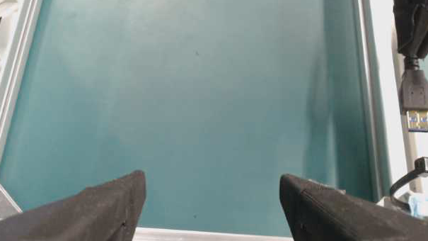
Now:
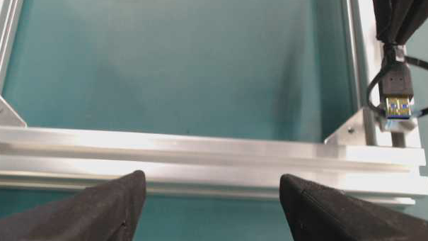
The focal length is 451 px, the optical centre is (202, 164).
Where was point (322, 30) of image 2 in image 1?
[340, 102]
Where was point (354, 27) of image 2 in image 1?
[373, 102]
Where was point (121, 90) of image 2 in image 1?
[125, 168]
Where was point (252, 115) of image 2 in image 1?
[263, 198]
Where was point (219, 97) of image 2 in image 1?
[229, 177]
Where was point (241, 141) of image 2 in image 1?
[252, 237]
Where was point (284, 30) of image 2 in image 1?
[299, 101]
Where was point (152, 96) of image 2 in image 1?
[157, 175]
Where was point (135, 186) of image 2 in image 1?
on the gripper
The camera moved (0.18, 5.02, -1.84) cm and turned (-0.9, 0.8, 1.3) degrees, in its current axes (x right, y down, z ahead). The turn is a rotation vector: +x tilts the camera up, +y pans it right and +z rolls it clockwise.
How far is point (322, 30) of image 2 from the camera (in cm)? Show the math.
Match in image 1: (340, 102)
Lens distortion: small
Without the rotation = (340, 102) rotated by (0.9, -0.8, -1.3) degrees = (332, 92)
Disparity in y = 92 - 30 = 62 px
Pixels from centre = 92 - 164 = -72 px
Depth = (focal length * move down - pixels from centre * move ahead) / disparity = (451 * 5.02 - (-72) * (-1.84)) / 62 = (2264.02 - 132.48) / 62 = 2131.54 / 62 = 34.4 cm
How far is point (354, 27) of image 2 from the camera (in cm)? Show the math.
Match in image 1: (373, 102)
Lens distortion: small
Without the rotation = (373, 102) rotated by (0.9, -0.8, -1.3) degrees = (365, 91)
Disparity in y = 91 - 27 = 64 px
Pixels from centre = 91 - 164 = -73 px
Depth = (focal length * move down - pixels from centre * move ahead) / disparity = (451 * 5.02 - (-73) * (-1.84)) / 64 = (2264.02 - 134.32) / 64 = 2129.7 / 64 = 33.3 cm
